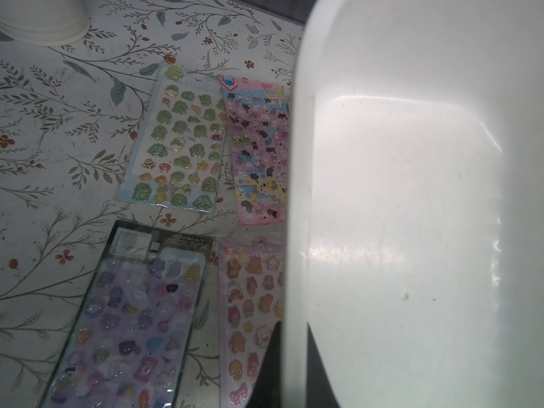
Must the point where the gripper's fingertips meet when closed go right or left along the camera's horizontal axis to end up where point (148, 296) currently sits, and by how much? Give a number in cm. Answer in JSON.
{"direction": "left", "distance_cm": 12.2}

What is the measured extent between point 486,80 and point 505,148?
4.2cm

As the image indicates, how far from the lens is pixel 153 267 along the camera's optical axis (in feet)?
0.762

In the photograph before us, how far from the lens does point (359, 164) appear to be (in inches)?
4.59

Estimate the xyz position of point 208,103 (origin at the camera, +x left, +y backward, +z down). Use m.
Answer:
(0.085, -0.322, -0.128)

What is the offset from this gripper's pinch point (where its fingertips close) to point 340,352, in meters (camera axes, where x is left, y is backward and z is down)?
(-0.028, -0.023, 0.023)

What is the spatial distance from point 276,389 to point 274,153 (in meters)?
0.286

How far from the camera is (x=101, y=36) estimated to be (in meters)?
0.318

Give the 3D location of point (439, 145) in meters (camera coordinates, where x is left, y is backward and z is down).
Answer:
(-0.095, -0.122, -0.031)

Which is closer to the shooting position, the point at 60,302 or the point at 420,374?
the point at 420,374

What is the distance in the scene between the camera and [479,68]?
0.346ft

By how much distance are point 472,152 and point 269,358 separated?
0.149 metres

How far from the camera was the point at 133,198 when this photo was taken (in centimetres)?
25.0

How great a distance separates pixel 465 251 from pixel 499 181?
0.148ft

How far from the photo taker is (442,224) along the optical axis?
123mm

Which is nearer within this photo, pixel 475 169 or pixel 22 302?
pixel 475 169

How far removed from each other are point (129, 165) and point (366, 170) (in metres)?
0.251

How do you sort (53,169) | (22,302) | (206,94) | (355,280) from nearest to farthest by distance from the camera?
(355,280) < (22,302) < (53,169) < (206,94)

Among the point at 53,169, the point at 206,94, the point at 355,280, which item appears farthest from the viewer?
the point at 206,94

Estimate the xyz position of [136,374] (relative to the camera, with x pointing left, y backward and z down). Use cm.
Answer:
(11.1, -20.0, 13.3)

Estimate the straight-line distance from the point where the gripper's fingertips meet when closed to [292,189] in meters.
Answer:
0.064

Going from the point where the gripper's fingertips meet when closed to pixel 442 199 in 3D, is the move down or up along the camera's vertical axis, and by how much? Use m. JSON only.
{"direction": "up", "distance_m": 0.053}

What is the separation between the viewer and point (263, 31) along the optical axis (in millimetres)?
417

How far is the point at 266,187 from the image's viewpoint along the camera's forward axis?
299 mm

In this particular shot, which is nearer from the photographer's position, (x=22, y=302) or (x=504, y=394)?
(x=504, y=394)

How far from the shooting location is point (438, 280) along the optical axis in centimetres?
12.3
